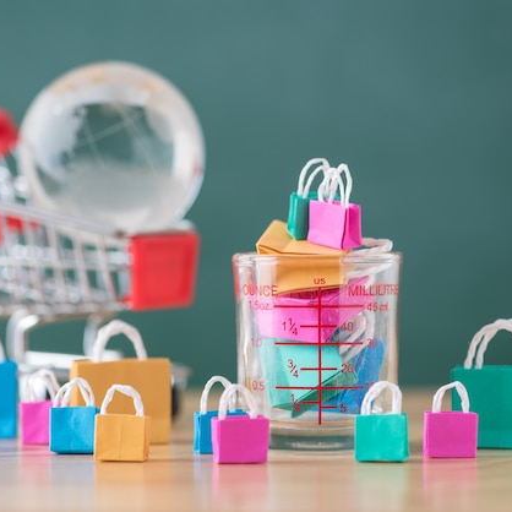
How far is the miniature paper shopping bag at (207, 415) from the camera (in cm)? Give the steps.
Edge pixels: (220, 375), (196, 453)
Actual span ≈ 2.4 cm
Span in the image = sqrt((220 - 196)^2 + (453 - 375)^2) = 82 px
Focal length ≈ 2180 px
Depth = focal length * actual span / span in the image = 2180 * 2.4 / 82 = 63.8 cm
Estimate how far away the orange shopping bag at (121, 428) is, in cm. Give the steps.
Edge pixels: (121, 384), (121, 461)
Actual span ≈ 2.2 cm
Span in the image = 461 - 384 = 77 px
Depth = focal length * actual span / span in the image = 2180 * 2.2 / 77 = 62.3 cm
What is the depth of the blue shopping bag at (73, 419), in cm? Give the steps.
Edge pixels: (74, 378), (73, 454)
Actual span ≈ 2.3 cm
Span in the image = sqrt((74 - 73)^2 + (454 - 378)^2) = 76 px
Depth = focal length * actual span / span in the image = 2180 * 2.3 / 76 = 66.0 cm
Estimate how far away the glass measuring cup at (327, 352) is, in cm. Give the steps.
Edge pixels: (317, 255), (317, 450)
Actual span ≈ 5.7 cm
Span in the image = 450 - 255 = 195 px
Depth = focal length * actual span / span in the image = 2180 * 5.7 / 195 = 63.7 cm
